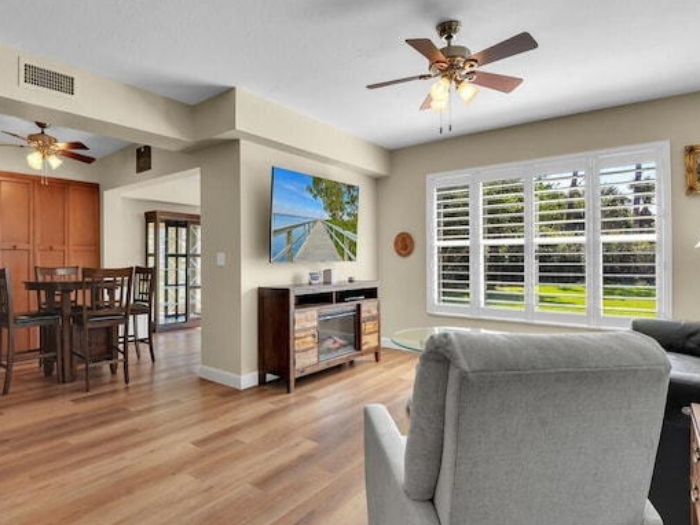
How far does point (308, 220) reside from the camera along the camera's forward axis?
175 inches

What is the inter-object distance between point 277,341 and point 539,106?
336cm

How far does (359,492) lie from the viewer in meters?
2.14

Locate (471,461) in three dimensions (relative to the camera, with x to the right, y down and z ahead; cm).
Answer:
(27, 45, 96)

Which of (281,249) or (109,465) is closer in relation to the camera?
(109,465)

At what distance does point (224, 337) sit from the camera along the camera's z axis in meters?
4.02

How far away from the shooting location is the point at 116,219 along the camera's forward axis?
5.97m

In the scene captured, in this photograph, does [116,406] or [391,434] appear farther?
[116,406]

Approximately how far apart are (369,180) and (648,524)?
4955 mm

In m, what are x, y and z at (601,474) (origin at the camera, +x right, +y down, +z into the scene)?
(0.60, 0.51, 1.03)

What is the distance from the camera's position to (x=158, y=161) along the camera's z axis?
4804 millimetres

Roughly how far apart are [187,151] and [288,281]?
172 centimetres

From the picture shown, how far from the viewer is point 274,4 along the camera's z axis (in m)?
2.43

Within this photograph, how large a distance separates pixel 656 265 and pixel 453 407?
398cm

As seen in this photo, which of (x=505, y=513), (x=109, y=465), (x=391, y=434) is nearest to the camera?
(x=505, y=513)

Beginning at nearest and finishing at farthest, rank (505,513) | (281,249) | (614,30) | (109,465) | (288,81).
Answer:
(505,513) → (109,465) → (614,30) → (288,81) → (281,249)

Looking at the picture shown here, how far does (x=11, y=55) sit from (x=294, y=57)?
1.93 meters

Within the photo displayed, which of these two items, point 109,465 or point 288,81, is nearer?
point 109,465

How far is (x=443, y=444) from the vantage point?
103 centimetres

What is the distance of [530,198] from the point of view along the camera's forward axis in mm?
4620

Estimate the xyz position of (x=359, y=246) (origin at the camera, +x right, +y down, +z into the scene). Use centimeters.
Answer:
(11, -20, 548)

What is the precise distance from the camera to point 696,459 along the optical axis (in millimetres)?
1443

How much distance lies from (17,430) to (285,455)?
6.33ft
